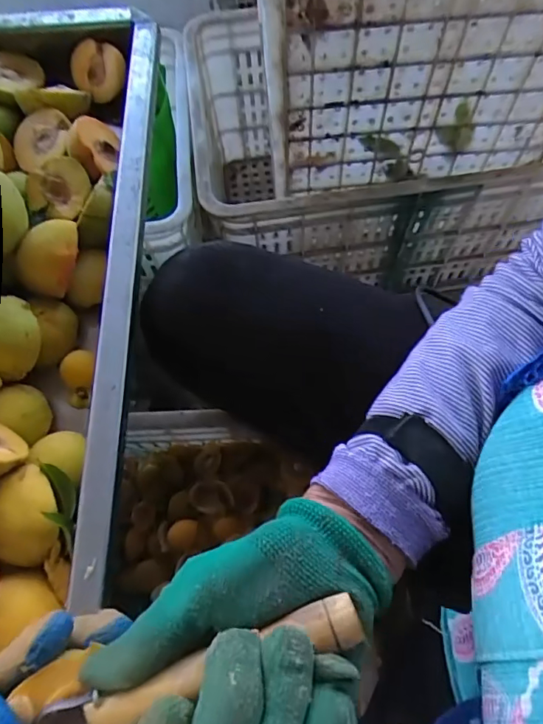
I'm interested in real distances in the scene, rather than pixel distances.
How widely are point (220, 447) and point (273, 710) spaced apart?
0.357 meters

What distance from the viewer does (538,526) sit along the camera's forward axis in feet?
0.678

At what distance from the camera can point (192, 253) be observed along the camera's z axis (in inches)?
14.40

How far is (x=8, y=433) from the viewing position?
0.342m

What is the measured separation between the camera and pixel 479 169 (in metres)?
0.623

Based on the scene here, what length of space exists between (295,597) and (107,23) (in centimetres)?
49.6

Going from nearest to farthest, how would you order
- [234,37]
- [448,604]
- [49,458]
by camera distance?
[448,604] → [49,458] → [234,37]

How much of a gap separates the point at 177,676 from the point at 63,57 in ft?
1.674

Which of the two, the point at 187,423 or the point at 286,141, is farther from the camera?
the point at 286,141

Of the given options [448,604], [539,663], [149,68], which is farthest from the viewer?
[149,68]

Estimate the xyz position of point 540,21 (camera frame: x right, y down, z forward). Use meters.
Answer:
(0.233, -0.295, 0.445)

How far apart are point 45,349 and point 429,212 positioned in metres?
0.484

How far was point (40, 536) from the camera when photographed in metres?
0.314

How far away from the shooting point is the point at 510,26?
44.6cm

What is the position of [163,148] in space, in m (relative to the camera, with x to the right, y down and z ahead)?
(-0.147, -0.290, 0.696)

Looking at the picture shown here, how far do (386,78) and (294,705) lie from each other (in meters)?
0.515

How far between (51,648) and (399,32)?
512 mm

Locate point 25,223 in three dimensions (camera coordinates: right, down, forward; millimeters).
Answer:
(-185, -104, 387)

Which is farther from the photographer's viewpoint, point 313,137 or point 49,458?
point 313,137

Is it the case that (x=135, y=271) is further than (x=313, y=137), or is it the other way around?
(x=313, y=137)

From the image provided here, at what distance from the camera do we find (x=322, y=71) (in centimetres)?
48.5

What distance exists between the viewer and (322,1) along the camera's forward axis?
1.401 feet

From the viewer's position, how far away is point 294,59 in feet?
1.541
